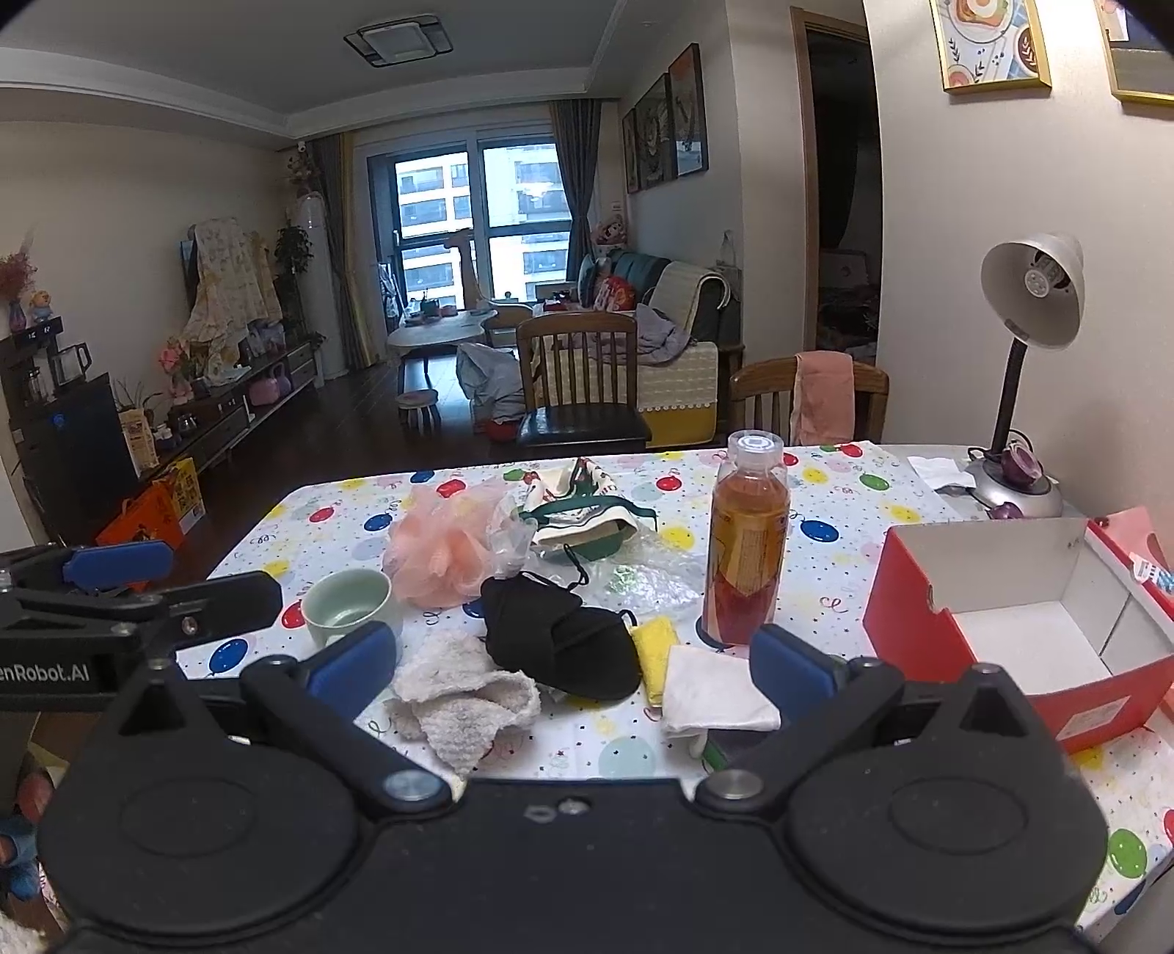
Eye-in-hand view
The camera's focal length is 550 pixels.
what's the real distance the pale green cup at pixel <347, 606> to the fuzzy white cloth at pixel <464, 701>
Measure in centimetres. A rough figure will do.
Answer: 17 centimetres
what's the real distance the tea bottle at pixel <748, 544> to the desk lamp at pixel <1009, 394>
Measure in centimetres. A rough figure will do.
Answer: 56 centimetres
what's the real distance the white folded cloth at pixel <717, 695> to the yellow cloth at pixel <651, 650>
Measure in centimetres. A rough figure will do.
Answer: 8 centimetres
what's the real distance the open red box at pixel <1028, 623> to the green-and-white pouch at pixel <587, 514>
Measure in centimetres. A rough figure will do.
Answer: 48 centimetres
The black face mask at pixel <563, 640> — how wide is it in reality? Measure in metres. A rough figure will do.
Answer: 0.14 metres
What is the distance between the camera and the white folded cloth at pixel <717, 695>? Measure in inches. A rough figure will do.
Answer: 14 inches
